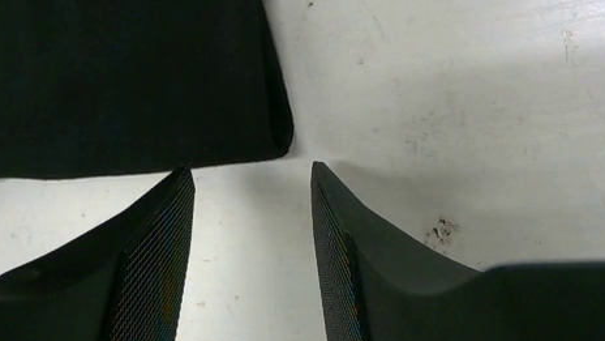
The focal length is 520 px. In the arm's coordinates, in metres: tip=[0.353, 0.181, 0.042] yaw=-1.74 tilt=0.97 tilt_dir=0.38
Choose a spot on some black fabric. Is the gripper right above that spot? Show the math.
Black fabric: pixel (59, 18)
Spot straight below the gripper: (294, 163)
Gap right in the image ≈ -0.120 m
Gap up in the image ≈ 0.053 m
Image right, in the arm's axes = (cos(yaw), sin(yaw)) = (cos(-1.74), sin(-1.74)) = (-0.168, -0.986)
Image up, in the arm's axes = (-sin(yaw), cos(yaw)) = (0.986, -0.168)
Move = gap right · image right + gap up · image up = -0.120 · (-0.168, -0.986) + 0.053 · (0.986, -0.168) = (0.072, 0.109) m
Goal = tip + move = (0.353, 0.181) + (0.072, 0.109) = (0.425, 0.290) m
Distance to move = √(0.072² + 0.109²) = 0.131 m
Lined up (within 0.02 m)? 0.131 ≥ 0.02, so no
